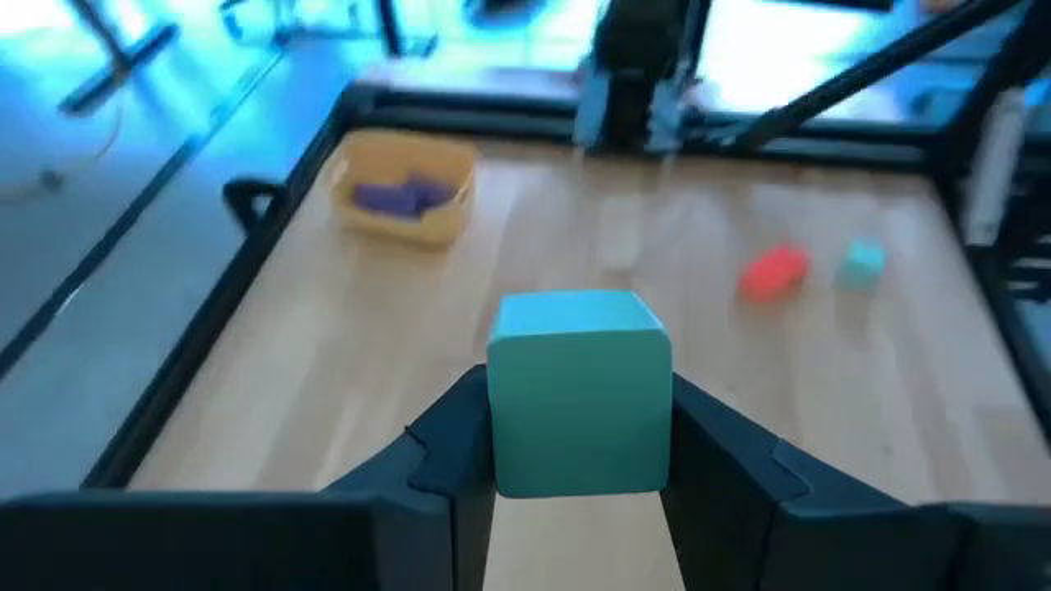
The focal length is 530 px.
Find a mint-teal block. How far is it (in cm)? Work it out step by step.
Pixel: (862, 265)
Edge pixels: (855, 288), (871, 240)
Size in the image = sqrt((871 - 855)^2 + (288 - 240)^2) = 51 px
True size: about 5.0 cm
Distance = focal length * true size / size in the image = 530 * 5.0 / 51 = 52.0 cm
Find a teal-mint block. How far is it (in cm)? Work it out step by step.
Pixel: (578, 342)
Edge pixels: (490, 394), (670, 394)
Size in the image = 670 - 490 = 180 px
True size: about 3.0 cm
Distance = focal length * true size / size in the image = 530 * 3.0 / 180 = 8.8 cm
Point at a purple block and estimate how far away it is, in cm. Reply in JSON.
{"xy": [385, 199], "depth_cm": 58.1}
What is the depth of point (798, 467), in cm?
6.5
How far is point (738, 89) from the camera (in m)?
0.711
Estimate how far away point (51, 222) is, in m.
1.977
